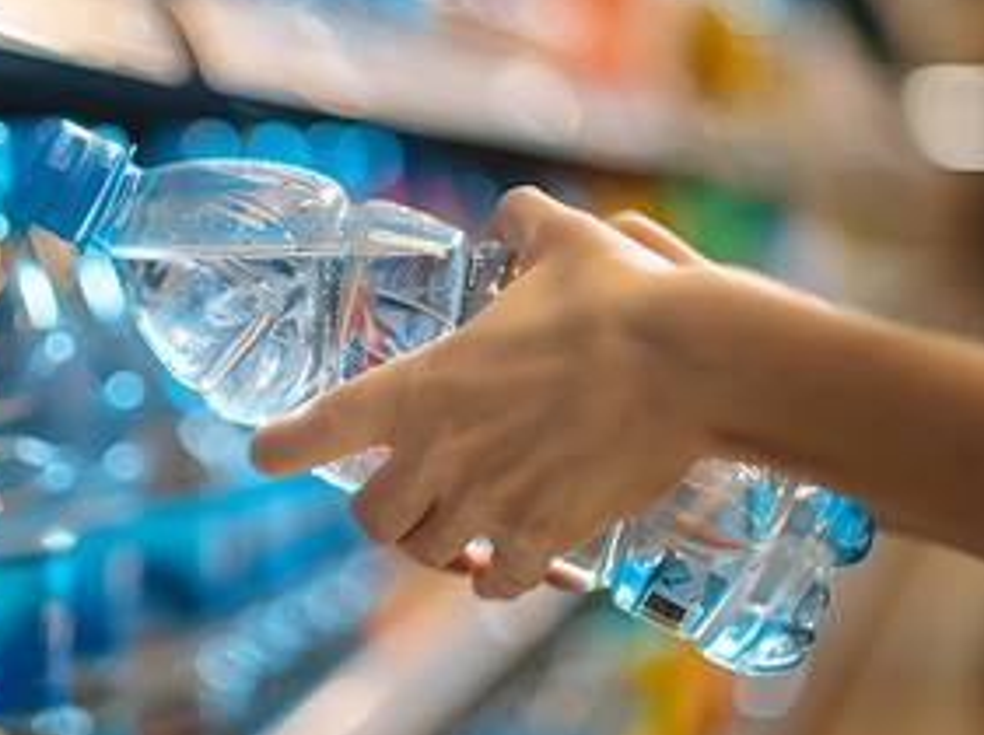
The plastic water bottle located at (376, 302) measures 0.07 m across.
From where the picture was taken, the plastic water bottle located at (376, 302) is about 0.74 m away.
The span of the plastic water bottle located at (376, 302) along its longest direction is 0.24 m.
